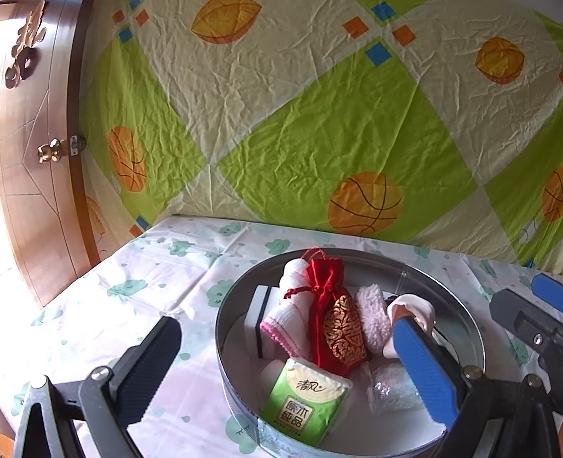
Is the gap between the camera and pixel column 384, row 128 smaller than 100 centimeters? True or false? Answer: True
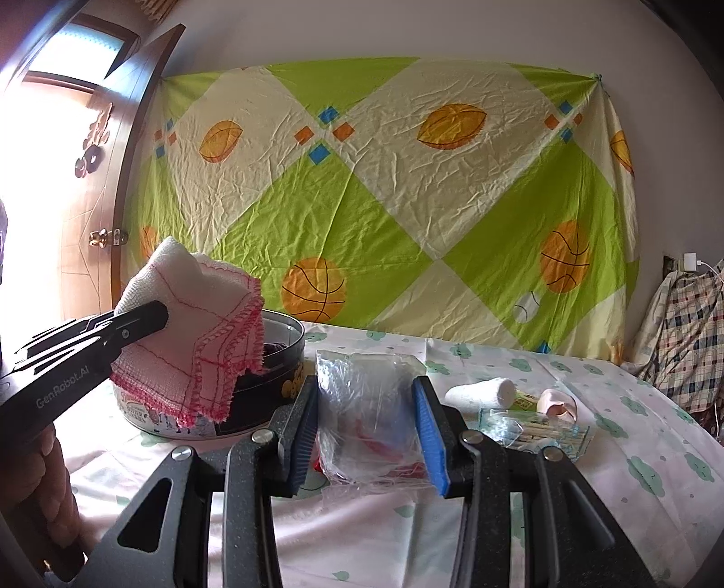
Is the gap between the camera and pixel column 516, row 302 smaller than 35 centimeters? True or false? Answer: False
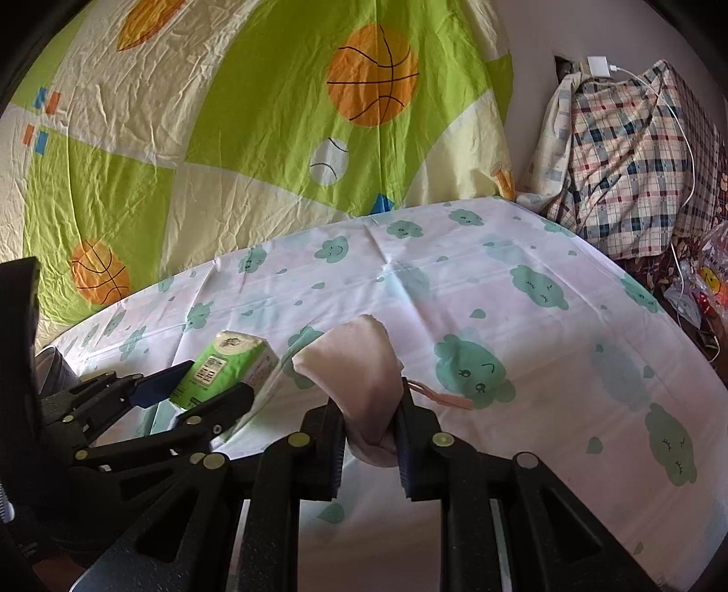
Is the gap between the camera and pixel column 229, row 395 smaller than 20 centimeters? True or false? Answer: True
